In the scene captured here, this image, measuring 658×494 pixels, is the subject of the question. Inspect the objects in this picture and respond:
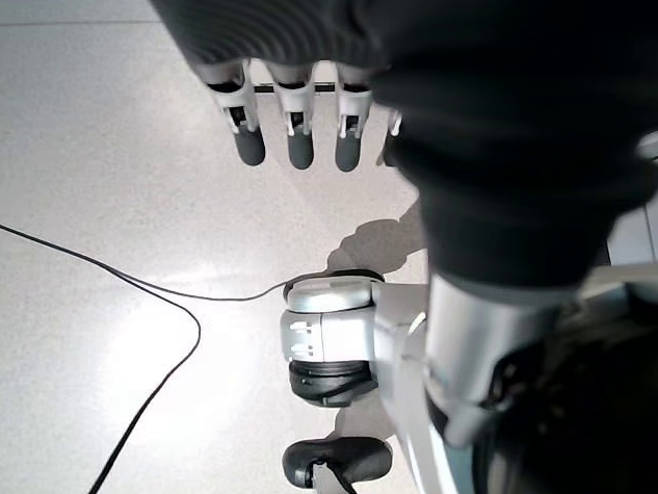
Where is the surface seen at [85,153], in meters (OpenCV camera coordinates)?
(-0.470, -0.178, 0.638)

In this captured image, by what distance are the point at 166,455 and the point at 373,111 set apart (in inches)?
30.47

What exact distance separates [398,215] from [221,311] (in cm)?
40.5

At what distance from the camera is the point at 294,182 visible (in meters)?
0.67

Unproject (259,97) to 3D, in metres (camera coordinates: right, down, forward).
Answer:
(-0.146, -0.310, 0.702)

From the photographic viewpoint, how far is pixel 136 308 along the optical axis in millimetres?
579

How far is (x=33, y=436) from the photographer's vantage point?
51.4 centimetres

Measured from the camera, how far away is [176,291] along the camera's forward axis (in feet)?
1.96

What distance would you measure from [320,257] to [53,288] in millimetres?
485

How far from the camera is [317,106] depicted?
71.3cm

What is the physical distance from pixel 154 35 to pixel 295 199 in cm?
45.0

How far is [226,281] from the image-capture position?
2.011 feet

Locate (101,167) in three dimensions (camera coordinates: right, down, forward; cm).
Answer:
(-43.9, -15.0, 63.5)

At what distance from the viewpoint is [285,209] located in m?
0.66

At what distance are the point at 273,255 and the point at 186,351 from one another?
239 mm

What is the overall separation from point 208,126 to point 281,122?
14.7 centimetres

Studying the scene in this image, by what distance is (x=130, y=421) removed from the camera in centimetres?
53.7

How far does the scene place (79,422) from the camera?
1.726 ft
